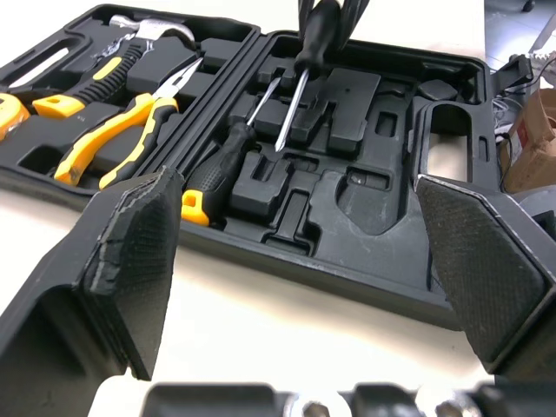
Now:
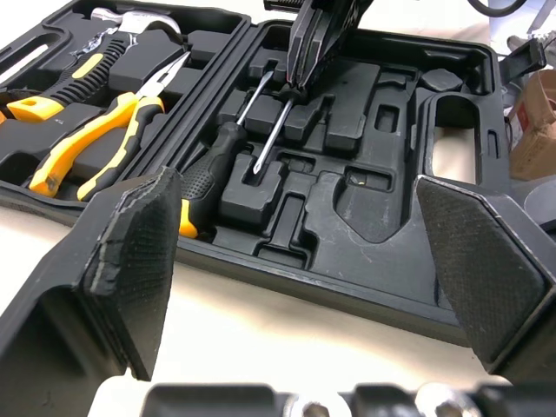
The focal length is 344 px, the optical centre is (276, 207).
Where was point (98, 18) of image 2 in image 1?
[116, 25]
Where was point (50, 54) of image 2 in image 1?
[72, 57]
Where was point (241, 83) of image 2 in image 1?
[250, 88]
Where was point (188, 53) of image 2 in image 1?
[201, 59]
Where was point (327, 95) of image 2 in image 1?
[331, 100]
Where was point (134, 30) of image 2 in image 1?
[150, 37]
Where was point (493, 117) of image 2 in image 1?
[484, 125]
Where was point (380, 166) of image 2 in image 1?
[379, 167]
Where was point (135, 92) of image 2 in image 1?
[151, 93]
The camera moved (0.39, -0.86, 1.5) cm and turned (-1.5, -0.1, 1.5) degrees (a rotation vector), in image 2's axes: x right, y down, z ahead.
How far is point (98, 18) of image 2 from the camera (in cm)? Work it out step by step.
In image 1: (116, 25)
Lens distortion: small
Without the rotation = (116, 25) rotated by (1.5, 0.1, -1.5) degrees = (110, 18)
Disparity in x = 110 − 98 = 12 px
Pixels from centre = 110 − 276 = -166 px
Depth = (focal length × move right − pixels from centre × move ahead) ÷ disparity = (344 × 0.39 − (-166) × 1.5) ÷ 12 = (134.16 − (-249)) ÷ 12 = 383.16 ÷ 12 = 31.9 cm
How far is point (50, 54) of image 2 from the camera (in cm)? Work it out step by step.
In image 1: (72, 57)
Lens distortion: small
Without the rotation = (72, 57) rotated by (1.5, 0.1, -1.5) degrees = (66, 52)
Disparity in x = 66 − 50 = 16 px
Pixels from centre = 66 − 276 = -210 px
Depth = (focal length × move right − pixels from centre × move ahead) ÷ disparity = (344 × 0.39 − (-210) × 1.5) ÷ 16 = (134.16 − (-315)) ÷ 16 = 449.16 ÷ 16 = 28.1 cm
